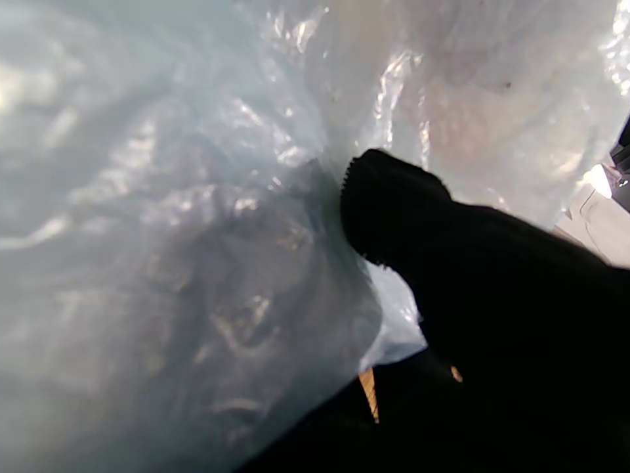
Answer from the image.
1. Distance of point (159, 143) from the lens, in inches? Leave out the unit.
4
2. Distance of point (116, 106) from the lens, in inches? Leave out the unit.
4
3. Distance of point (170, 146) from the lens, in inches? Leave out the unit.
4
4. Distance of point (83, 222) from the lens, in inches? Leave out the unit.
3
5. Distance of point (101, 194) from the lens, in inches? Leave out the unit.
3
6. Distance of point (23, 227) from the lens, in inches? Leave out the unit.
3
